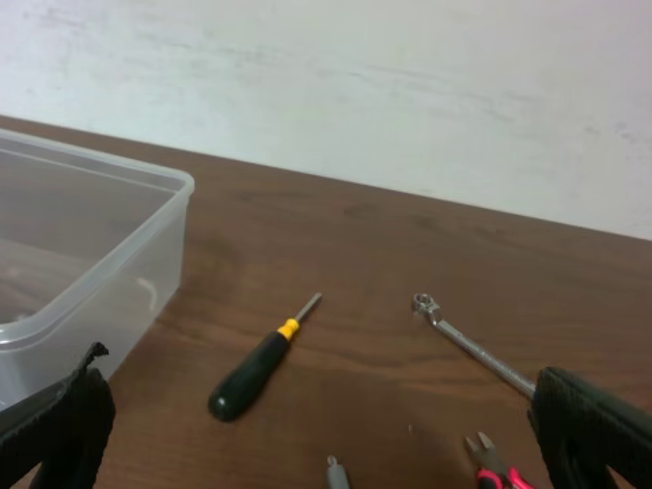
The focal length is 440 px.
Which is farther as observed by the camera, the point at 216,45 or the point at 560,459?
the point at 216,45

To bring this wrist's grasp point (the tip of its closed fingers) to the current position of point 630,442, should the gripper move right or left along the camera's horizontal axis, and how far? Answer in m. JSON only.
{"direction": "right", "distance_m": 0.048}

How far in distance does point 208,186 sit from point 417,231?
0.261 meters

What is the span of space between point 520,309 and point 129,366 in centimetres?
34.9

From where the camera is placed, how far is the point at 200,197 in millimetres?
516

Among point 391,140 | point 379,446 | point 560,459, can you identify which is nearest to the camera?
point 560,459

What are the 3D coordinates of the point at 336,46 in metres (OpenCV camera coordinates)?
(0.012, -0.229, 0.508)

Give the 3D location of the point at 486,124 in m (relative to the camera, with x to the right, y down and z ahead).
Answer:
(0.200, -0.150, 0.550)

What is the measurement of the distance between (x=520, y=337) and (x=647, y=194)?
34.6cm

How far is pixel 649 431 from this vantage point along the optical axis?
0.066 metres

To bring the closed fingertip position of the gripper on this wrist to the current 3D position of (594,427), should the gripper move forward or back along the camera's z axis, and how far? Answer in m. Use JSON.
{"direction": "back", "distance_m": 0.019}

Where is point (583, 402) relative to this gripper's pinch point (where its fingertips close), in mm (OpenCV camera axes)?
(48, -6, -16)

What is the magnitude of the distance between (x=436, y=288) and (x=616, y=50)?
1.135 feet

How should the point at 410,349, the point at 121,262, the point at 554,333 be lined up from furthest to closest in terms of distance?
the point at 554,333 > the point at 410,349 > the point at 121,262

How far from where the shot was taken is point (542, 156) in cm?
56.7

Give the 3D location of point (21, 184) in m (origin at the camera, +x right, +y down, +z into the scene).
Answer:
(-0.240, -0.048, 0.340)

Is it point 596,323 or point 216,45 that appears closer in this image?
point 596,323

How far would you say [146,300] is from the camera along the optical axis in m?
0.306

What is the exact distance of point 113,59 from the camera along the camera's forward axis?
54.3 centimetres

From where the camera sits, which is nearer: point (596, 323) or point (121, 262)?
point (121, 262)

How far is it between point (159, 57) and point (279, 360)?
42.1 cm

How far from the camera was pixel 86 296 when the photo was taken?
0.219 m

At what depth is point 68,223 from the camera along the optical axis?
14.06 inches

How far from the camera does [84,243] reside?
36.9 cm

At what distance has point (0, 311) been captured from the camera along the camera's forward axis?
0.317 metres

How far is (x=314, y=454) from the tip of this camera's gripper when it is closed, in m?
0.194

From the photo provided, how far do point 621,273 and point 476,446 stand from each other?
357mm
